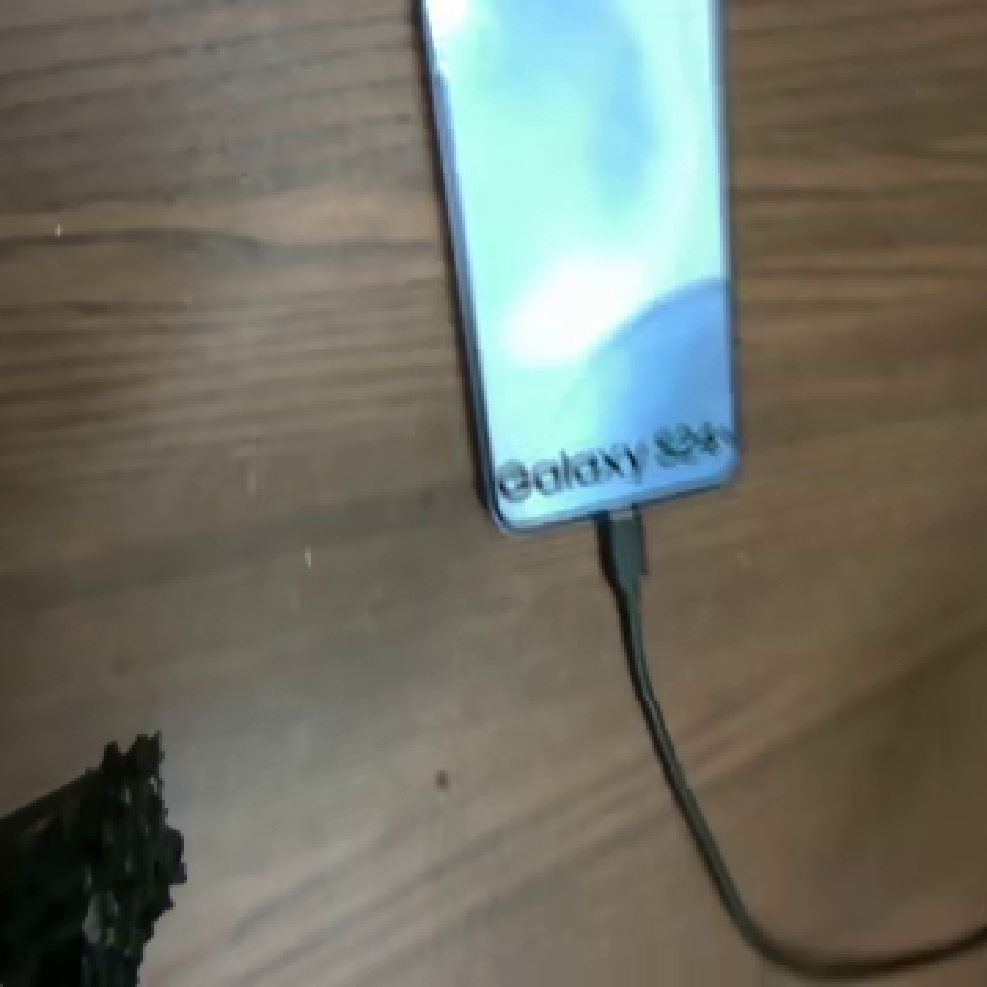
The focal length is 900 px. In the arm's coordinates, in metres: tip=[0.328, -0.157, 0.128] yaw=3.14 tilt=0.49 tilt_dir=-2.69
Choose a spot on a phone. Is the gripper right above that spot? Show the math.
Phone: pixel (573, 78)
Spot straight below the gripper: (338, 504)
Gap right in the picture ≈ 0.058 m
Gap up in the picture ≈ 0.099 m
Picture right, in the arm's axes = (cos(yaw), sin(yaw)) = (cos(3.14), sin(3.14)) = (-1.000, 0.002)
Picture up, in the arm's axes = (-sin(yaw), cos(yaw)) = (-0.002, -1.000)
Move = gap right × picture right + gap up × picture up = 0.058 × (-1.000, 0.002) + 0.099 × (-0.002, -1.000) = (-0.058, -0.099) m
Target = tip + move = (0.328, -0.157) + (-0.058, -0.099) = (0.270, -0.256) m
Distance to move = √((-0.058)² + (-0.099)²) = 0.115 m
Lined up (within 0.02 m)? 0.115 ≥ 0.02, so no
